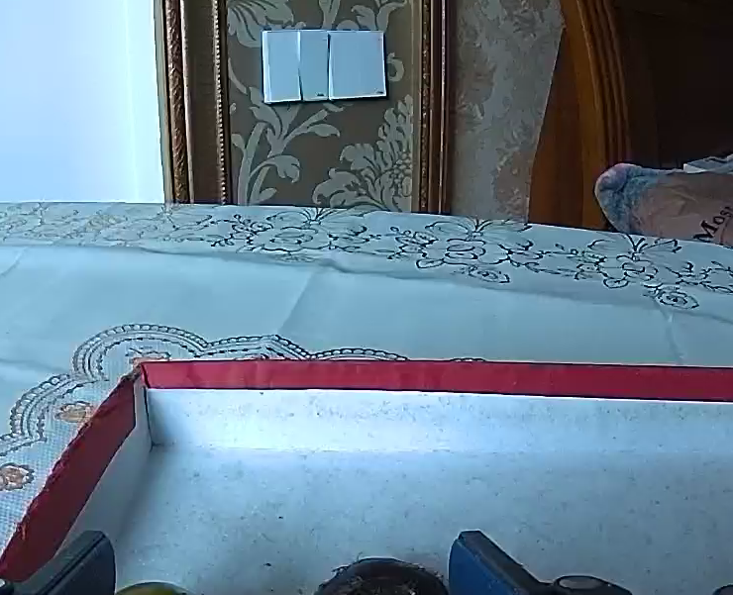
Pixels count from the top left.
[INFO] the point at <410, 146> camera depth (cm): 101.8
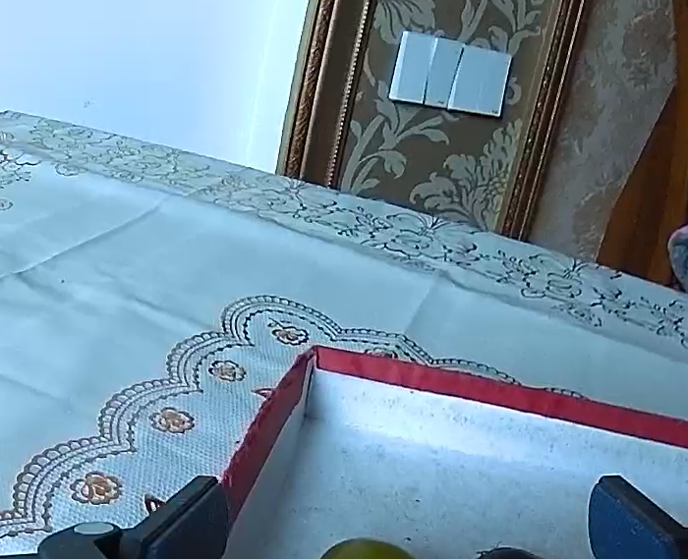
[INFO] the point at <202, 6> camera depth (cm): 81.4
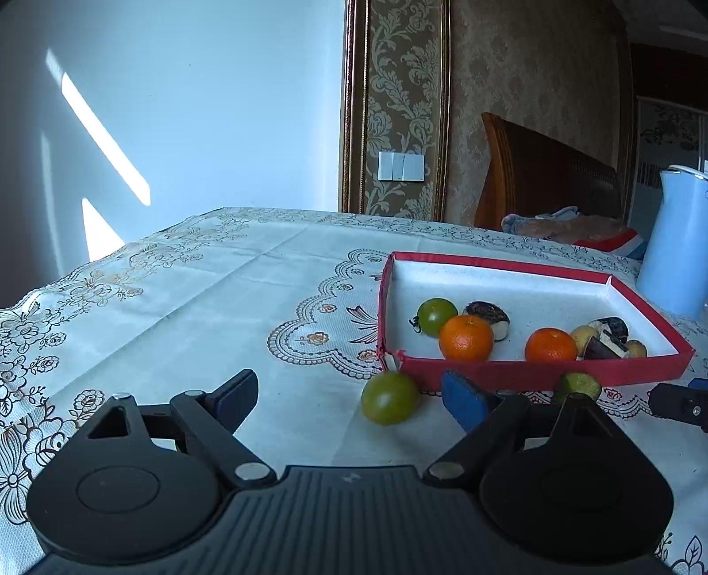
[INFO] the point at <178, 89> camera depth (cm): 66.8
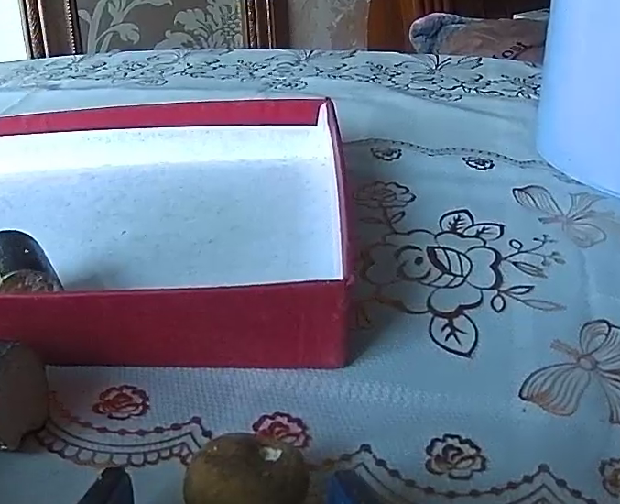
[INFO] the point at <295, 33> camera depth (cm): 122.3
